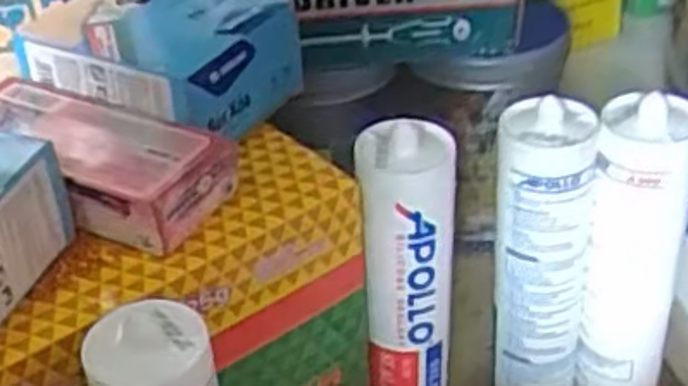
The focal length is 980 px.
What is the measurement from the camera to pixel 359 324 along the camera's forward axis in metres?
0.519

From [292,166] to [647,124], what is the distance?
0.582 ft

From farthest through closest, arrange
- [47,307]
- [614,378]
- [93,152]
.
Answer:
[614,378], [93,152], [47,307]

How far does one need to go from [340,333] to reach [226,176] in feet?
0.362

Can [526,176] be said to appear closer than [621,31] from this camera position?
Yes

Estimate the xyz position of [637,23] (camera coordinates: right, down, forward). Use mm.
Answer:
(251, -145, 852)

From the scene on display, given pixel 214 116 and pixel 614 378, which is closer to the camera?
pixel 214 116

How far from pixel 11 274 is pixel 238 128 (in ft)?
0.459

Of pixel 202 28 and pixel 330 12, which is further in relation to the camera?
pixel 330 12

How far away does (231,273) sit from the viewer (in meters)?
0.435

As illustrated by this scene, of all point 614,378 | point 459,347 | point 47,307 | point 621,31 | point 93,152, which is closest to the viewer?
point 47,307

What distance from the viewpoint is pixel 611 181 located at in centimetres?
49.4

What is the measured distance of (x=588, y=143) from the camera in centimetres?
48.5

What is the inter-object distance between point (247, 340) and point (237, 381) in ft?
0.084

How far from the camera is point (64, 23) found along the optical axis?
51.4 cm

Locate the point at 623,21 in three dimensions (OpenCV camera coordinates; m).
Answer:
(0.238, -0.146, 0.847)

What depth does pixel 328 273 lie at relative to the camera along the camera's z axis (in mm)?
478

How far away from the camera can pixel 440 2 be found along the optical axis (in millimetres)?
617

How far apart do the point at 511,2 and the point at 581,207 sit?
178mm

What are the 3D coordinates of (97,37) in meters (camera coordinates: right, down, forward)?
(-0.122, -0.077, 0.485)

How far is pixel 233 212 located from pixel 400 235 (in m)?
0.083

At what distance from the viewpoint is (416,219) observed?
473mm

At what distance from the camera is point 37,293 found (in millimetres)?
407
